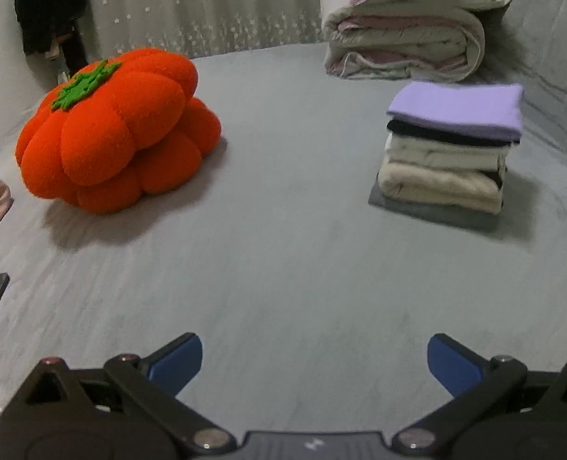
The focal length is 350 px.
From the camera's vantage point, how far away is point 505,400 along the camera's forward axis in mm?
66

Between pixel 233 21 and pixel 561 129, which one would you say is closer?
pixel 561 129

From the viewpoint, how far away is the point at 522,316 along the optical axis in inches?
13.59

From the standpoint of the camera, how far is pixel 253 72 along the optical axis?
1.11 m

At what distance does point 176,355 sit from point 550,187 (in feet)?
2.17

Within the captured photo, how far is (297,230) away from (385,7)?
73.8 cm

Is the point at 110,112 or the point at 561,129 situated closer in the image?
the point at 110,112

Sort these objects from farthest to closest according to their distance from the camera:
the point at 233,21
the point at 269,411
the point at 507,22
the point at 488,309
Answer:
the point at 233,21, the point at 507,22, the point at 488,309, the point at 269,411

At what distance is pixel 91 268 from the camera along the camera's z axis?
0.49 m

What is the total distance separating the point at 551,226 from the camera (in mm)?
437

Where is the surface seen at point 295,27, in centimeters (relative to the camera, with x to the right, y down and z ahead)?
(5.2, -134.7, 205.3)

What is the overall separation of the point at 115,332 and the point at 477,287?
46.8 cm

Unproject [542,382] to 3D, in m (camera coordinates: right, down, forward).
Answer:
(0.070, 0.041, 0.069)

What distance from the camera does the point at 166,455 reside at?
51 mm

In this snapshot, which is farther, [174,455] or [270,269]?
[270,269]

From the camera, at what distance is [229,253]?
0.48 m

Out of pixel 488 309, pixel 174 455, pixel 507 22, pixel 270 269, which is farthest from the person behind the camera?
pixel 507 22

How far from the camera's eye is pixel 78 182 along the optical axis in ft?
1.62

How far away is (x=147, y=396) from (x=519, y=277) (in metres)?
0.47

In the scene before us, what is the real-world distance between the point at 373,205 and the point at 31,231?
0.67 metres

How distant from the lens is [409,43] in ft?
2.86

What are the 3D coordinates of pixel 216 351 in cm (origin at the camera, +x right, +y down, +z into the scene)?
(-7.7, 13.5, 37.3)

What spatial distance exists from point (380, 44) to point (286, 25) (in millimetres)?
1447
